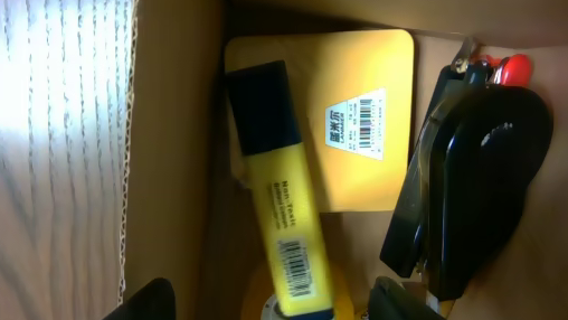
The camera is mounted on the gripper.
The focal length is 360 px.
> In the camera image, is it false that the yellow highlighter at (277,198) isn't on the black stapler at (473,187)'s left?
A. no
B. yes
B.
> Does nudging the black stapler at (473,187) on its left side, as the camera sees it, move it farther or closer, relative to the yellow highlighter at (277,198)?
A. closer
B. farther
B.
